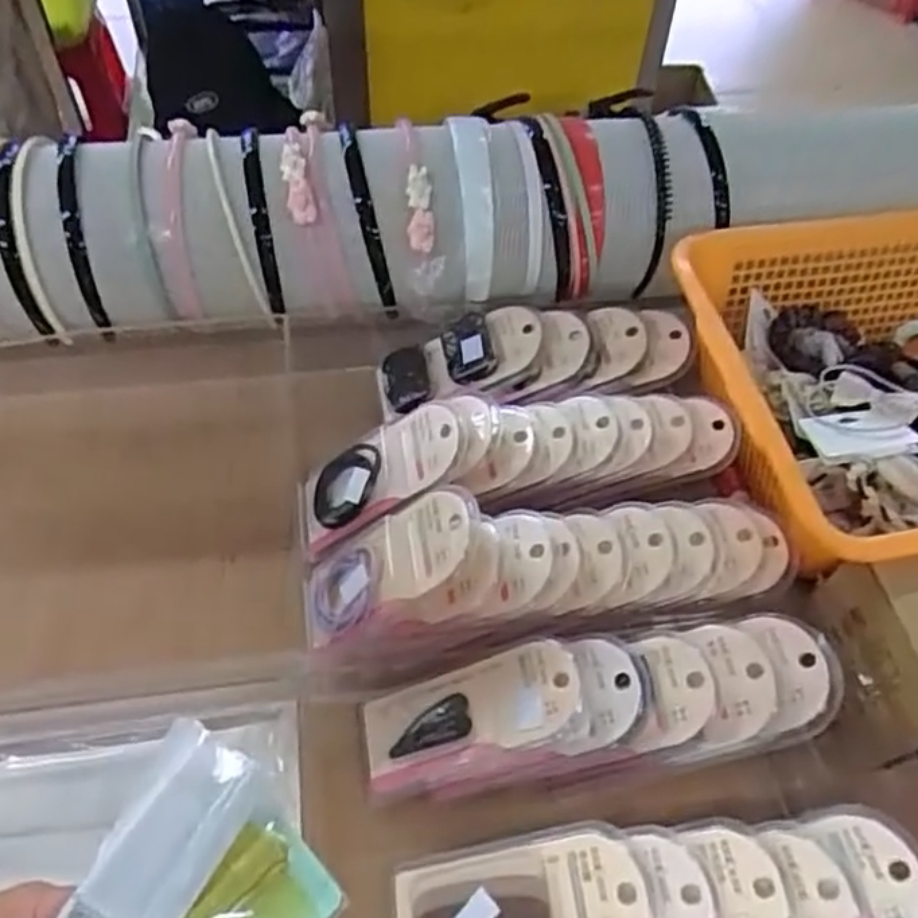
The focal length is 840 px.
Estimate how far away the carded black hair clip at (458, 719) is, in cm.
49.5
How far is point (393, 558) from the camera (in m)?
0.505
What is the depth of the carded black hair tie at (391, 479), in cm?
57.5
